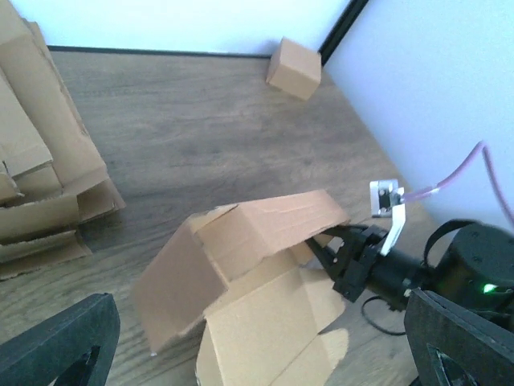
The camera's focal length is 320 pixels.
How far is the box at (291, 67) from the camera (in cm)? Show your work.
Physical size ≈ 12.3 cm
Edge pixels: (271, 58), (320, 80)
Apparent size = √((320 − 271)² + (80 − 58)²) = 54 px
Depth = focal length × physical size ÷ apparent size = 320 × 12.3 ÷ 54 = 72.9 cm
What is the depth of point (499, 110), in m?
0.61
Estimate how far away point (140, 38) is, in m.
0.60
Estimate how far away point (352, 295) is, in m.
0.33
